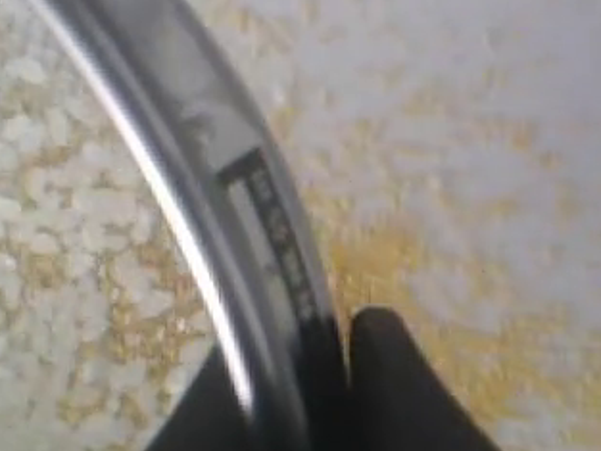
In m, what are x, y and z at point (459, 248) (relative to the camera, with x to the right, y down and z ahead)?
(0.030, 0.004, 0.176)

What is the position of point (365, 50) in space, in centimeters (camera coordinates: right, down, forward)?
(1.3, -3.3, 18.0)

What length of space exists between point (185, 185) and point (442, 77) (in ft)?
0.33

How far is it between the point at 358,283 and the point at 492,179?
0.108ft

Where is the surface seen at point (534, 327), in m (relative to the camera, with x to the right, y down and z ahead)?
(0.042, 0.018, 0.173)

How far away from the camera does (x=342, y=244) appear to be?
0.607ft

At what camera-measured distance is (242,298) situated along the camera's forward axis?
0.09 m

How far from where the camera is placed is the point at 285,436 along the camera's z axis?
0.09m

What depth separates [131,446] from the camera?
14.4 cm

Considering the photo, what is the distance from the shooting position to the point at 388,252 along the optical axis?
0.18 m

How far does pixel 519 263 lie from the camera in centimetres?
17.3

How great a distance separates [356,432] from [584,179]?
0.277 feet

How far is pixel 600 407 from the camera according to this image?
0.556 feet

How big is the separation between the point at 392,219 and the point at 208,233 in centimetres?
9.9

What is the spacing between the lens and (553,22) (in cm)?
16.5

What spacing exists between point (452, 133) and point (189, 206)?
9.9cm

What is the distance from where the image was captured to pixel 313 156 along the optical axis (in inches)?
7.29
